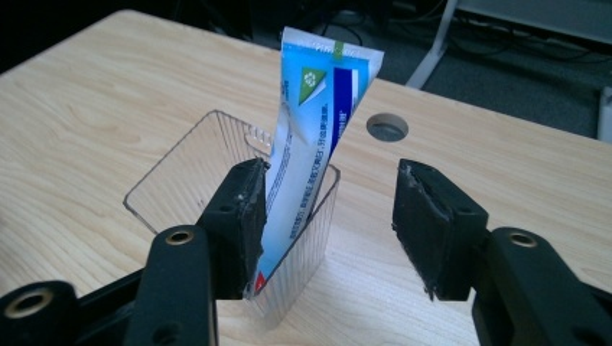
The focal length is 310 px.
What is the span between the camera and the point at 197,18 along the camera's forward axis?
1.33 meters

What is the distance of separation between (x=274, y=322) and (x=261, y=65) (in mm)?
358

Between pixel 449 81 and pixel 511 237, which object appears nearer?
pixel 511 237

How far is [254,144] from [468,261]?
17.4cm

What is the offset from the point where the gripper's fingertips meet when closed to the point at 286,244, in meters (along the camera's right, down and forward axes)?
(-0.019, 0.034, 0.063)

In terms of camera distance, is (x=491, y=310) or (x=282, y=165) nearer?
(x=491, y=310)

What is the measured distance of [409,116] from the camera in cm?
38.5

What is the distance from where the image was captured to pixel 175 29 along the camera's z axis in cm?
53.5

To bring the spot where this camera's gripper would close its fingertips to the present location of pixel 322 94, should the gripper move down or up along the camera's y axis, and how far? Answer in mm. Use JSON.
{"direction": "up", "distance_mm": 42}

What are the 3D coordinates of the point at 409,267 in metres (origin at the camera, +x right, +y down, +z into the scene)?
(0.090, 0.082, 0.270)

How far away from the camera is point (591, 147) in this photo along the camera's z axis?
34.7 cm

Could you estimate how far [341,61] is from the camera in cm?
14.4

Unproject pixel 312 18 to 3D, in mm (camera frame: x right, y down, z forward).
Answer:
(37, -819, 1652)

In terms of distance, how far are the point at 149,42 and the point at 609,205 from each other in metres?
0.64

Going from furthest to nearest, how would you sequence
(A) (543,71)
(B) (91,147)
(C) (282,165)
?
(A) (543,71) > (B) (91,147) > (C) (282,165)

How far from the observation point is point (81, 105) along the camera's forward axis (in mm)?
417

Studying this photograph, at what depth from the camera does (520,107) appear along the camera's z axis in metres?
1.33

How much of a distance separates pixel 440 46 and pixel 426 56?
2.95 inches

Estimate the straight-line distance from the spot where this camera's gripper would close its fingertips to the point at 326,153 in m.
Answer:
0.04

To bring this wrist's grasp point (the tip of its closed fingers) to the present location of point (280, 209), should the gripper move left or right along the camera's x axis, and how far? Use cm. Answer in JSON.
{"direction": "left", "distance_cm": 2.2}

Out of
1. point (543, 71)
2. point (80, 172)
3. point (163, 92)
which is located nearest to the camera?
point (80, 172)

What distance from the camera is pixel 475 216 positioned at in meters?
0.07

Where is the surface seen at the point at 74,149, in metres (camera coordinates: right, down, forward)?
(-0.273, -0.028, 0.368)

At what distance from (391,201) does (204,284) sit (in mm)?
276

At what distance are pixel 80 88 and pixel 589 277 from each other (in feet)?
2.04

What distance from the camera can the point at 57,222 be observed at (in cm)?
30.8

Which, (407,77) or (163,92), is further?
(407,77)
